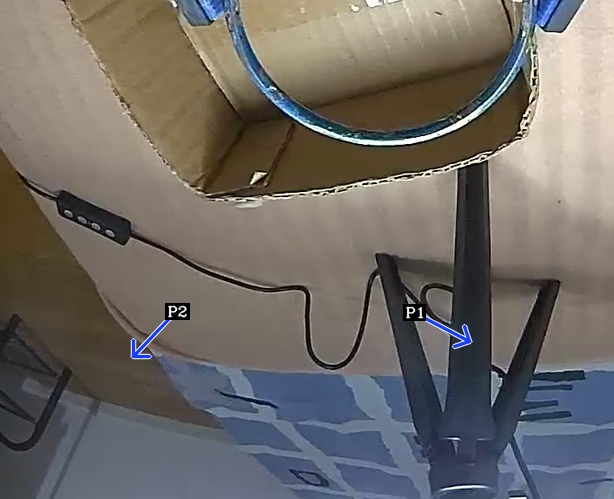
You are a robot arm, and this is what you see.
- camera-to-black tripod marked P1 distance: 23.9 centimetres.
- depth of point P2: 149.4 centimetres.
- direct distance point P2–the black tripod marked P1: 141.0 centimetres.
